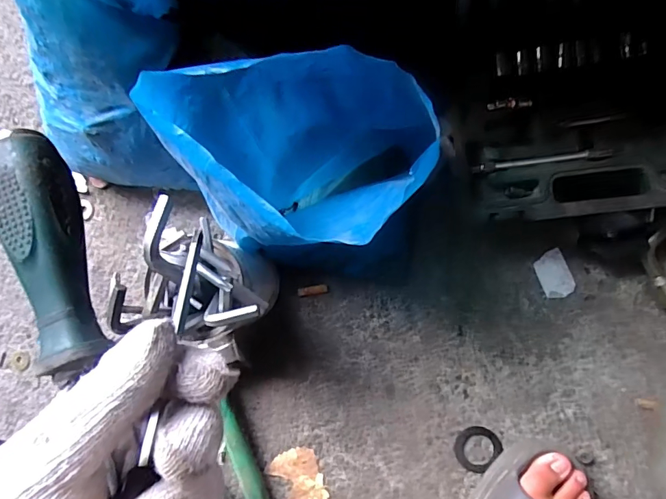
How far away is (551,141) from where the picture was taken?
47.0 centimetres

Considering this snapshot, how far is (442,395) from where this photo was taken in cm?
54.3

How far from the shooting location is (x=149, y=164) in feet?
1.684

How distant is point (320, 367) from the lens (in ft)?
1.870

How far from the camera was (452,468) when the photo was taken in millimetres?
539

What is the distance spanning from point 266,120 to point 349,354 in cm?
30.2

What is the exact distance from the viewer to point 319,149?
1.512 ft

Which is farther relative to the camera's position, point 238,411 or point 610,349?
point 238,411

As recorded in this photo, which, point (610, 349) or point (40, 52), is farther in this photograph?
point (610, 349)

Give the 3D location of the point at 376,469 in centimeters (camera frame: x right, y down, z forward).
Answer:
(5.4, 27.0, 55.3)

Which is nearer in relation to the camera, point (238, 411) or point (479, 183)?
point (479, 183)

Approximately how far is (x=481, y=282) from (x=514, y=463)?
0.207 metres

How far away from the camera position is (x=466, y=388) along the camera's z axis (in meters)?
0.540

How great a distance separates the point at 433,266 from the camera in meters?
0.548

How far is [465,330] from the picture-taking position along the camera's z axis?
541mm

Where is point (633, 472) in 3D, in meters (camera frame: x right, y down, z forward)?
(0.342, 0.254, 0.512)

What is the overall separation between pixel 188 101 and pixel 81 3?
5.65 inches

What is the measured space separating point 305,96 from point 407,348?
12.65 inches

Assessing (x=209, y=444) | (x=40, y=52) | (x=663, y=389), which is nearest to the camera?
(x=209, y=444)

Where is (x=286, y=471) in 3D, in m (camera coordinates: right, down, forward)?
(-0.058, 0.280, 0.566)

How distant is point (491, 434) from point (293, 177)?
37.9 centimetres

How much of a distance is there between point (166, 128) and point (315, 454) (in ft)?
1.391

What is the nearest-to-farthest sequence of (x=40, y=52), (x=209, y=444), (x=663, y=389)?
(x=209, y=444)
(x=40, y=52)
(x=663, y=389)
